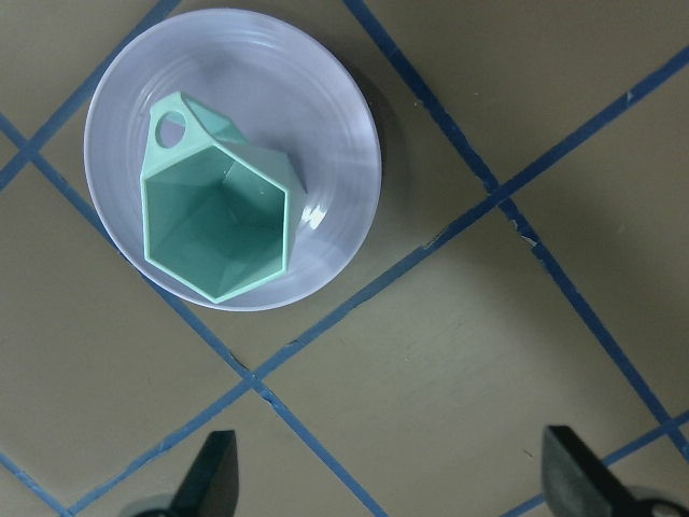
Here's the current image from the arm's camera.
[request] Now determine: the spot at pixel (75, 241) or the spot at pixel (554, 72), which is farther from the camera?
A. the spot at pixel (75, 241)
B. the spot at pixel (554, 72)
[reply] A.
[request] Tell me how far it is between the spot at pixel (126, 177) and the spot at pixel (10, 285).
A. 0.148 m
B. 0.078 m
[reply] A.
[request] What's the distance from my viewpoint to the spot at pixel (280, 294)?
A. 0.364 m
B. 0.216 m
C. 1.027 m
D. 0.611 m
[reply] A.
